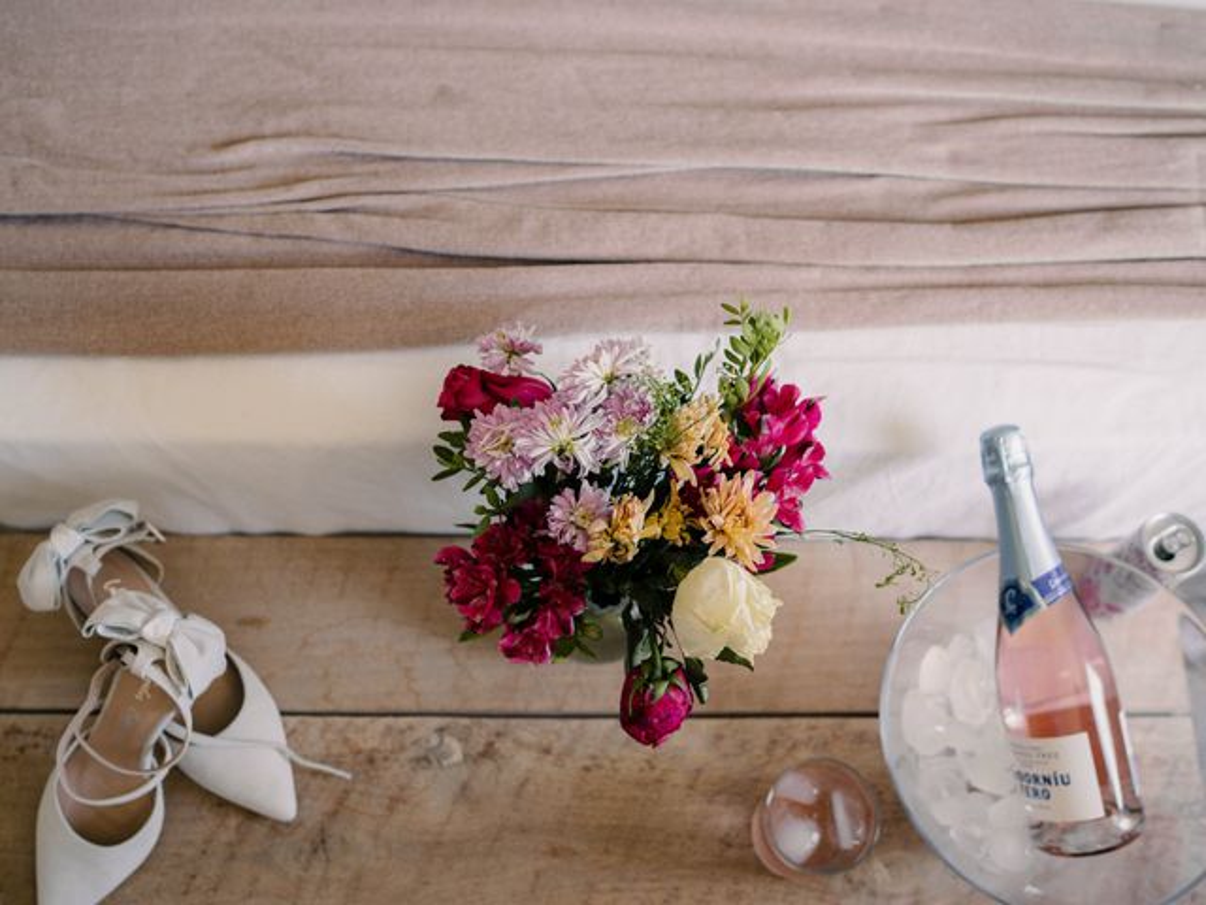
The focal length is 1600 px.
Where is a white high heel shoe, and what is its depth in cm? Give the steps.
Location: (225, 711)
Endpoints: (63, 523), (296, 813)
Size in pixels = √((296 - 63)² + (813 - 523)²) = 372 px
Real size ≈ 25.8 cm
Distance from the camera = focal length × real size / size in pixels = 1600 × 25.8 / 372 = 111.0 cm
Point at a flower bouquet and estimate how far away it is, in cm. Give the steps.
Location: (632, 506)
Endpoints: (440, 551), (828, 476)
Size in pixels = √((828 - 440)² + (551 - 476)²) = 395 px
Real size ≈ 22.6 cm
Distance from the camera = focal length × real size / size in pixels = 1600 × 22.6 / 395 = 91.5 cm
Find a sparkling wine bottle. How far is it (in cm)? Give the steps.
Location: (1056, 677)
Endpoints: (999, 428), (1093, 851)
Size in pixels = √((1093 - 999)² + (851 - 428)²) = 433 px
Real size ≈ 28.8 cm
Distance from the camera = focal length × real size / size in pixels = 1600 × 28.8 / 433 = 106.4 cm
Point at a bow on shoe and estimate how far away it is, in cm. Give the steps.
Location: (80, 549)
Endpoints: (21, 594), (136, 506)
Size in pixels = √((136 - 21)² + (594 - 506)²) = 145 px
Real size ≈ 9.9 cm
Distance from the camera = focal length × real size / size in pixels = 1600 × 9.9 / 145 = 109.2 cm
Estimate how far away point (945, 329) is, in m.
1.090
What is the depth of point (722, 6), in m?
1.157
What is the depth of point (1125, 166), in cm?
111.7
